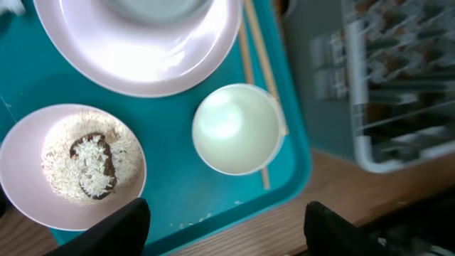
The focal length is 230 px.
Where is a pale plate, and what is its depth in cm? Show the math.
Pixel: (146, 60)
Opposite edges: (57, 48), (229, 48)
Apparent size = 229 - 57 = 172 px
Actual size: about 16.8 cm
Distance = focal length * actual size / apparent size = 230 * 16.8 / 172 = 22.5 cm
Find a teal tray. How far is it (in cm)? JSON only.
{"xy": [190, 193], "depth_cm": 28.3}
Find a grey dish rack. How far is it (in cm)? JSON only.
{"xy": [370, 47], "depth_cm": 28.2}
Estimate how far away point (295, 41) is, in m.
0.260
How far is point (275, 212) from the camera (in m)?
0.311
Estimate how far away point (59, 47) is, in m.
0.217
